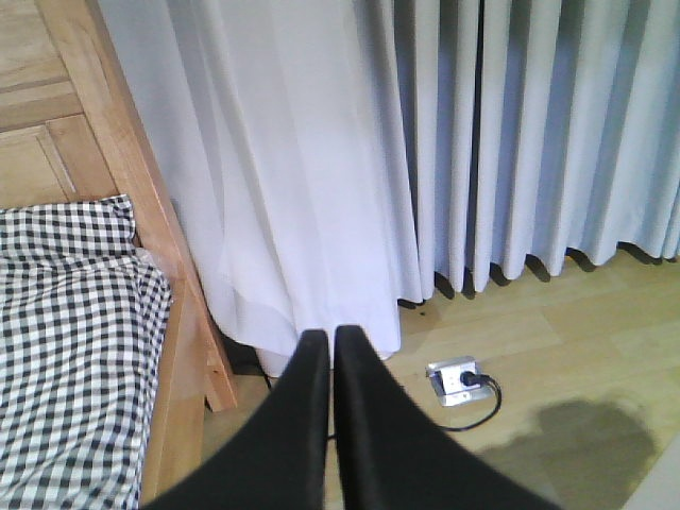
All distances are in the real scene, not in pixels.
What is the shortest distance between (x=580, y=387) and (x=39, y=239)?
3.654 ft

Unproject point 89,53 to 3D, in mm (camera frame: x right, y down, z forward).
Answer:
(-348, -260, 774)

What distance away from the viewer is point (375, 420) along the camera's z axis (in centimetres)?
8.0

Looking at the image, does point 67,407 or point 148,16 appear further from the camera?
point 148,16

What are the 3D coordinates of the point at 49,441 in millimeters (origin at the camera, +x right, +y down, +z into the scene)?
(-314, 236, 598)

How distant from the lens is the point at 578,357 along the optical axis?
4.041ft

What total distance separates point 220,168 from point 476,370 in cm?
72.5

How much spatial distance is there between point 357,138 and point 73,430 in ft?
2.172

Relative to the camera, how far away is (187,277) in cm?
100.6

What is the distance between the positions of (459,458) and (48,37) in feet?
2.830

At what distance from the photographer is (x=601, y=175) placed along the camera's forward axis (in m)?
1.307

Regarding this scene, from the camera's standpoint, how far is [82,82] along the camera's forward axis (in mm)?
794

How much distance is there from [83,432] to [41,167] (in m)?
0.461

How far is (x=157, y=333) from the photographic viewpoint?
828 millimetres

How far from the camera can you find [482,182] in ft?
3.969

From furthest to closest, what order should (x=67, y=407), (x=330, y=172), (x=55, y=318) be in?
(x=330, y=172)
(x=55, y=318)
(x=67, y=407)

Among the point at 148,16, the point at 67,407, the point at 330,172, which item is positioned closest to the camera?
the point at 67,407

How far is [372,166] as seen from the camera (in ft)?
3.390

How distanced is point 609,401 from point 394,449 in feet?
4.116

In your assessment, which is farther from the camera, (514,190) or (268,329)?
(514,190)

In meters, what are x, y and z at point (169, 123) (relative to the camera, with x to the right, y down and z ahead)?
(-0.293, -0.199, 0.974)

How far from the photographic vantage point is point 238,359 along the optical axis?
1302mm

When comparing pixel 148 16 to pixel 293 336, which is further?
pixel 293 336
